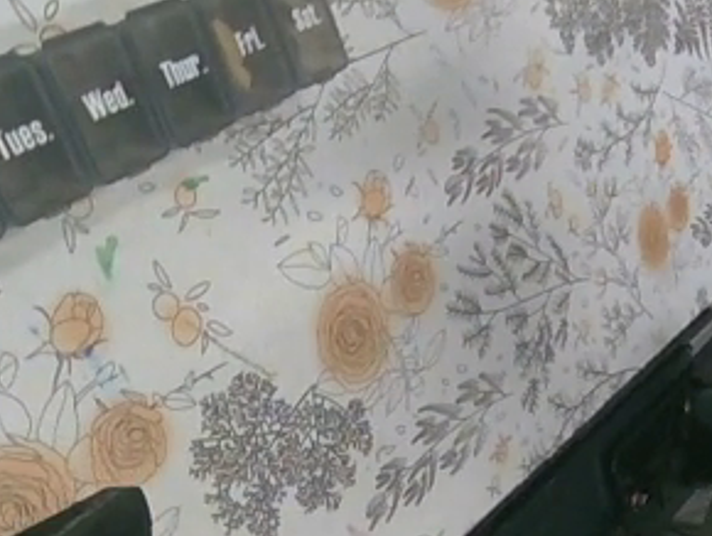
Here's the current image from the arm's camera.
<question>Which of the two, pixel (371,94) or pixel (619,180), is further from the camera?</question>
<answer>pixel (619,180)</answer>
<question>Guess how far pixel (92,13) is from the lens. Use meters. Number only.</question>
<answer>0.302</answer>
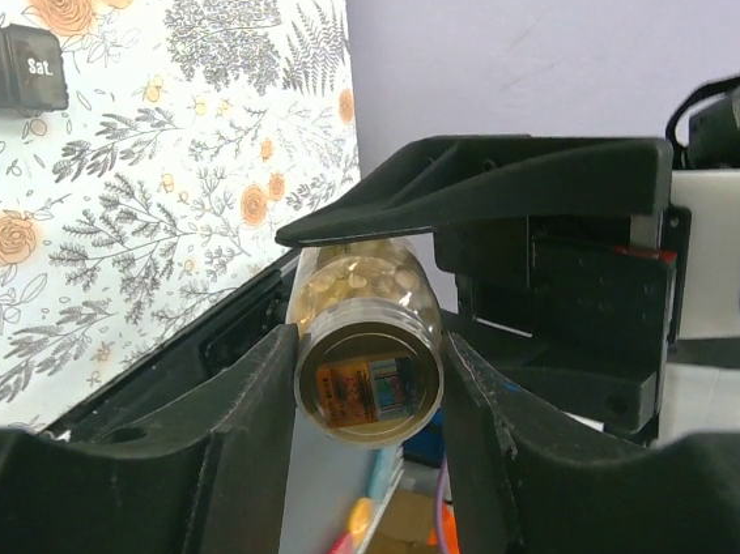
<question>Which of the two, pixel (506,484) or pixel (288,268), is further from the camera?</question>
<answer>pixel (288,268)</answer>
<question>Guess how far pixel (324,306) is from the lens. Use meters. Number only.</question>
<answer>0.143</answer>
